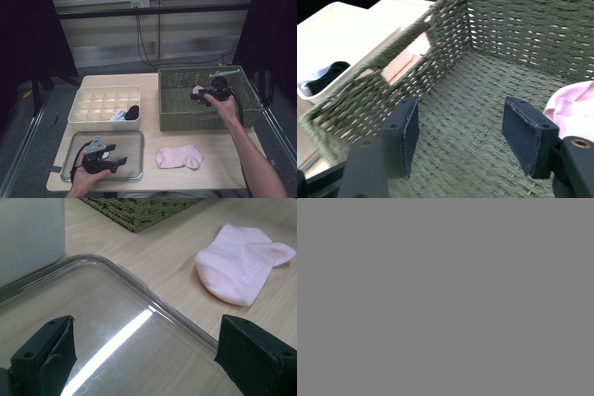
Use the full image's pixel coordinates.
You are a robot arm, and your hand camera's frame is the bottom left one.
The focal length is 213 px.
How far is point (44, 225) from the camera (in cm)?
17.0
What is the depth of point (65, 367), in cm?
8.8
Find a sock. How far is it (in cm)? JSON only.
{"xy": [243, 265], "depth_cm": 25.7}
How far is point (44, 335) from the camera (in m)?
0.080
